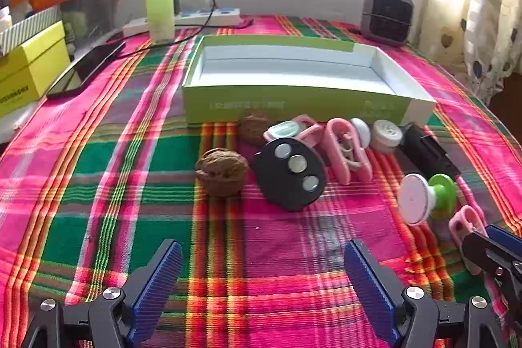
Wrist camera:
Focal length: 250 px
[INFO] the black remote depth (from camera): 15 cm
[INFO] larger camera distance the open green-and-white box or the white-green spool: the open green-and-white box
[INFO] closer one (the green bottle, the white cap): the white cap
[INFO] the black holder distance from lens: 17 cm
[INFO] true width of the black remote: 4 cm
